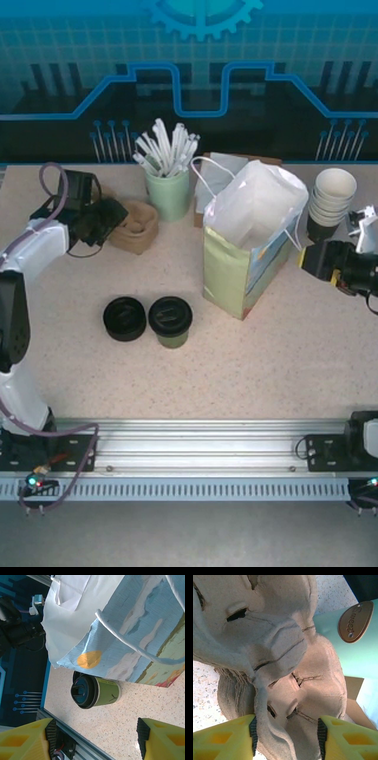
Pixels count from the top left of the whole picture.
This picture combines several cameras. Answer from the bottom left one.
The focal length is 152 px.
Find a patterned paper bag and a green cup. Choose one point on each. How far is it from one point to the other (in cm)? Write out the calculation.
Patterned paper bag: at (143, 633), depth ~ 18.2 cm
Green cup: at (95, 692), depth ~ 35.0 cm
Gap across the image ~ 11.2 cm
Depth gap = 35.0 - 18.2 = 16.8 cm
Straight-line distance = sqrt(gap across the image**2 + depth gap**2) = sqrt(11.2**2 + 16.8**2) = 20.2 cm
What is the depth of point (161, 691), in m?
0.342
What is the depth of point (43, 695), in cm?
86.8
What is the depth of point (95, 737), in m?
0.484
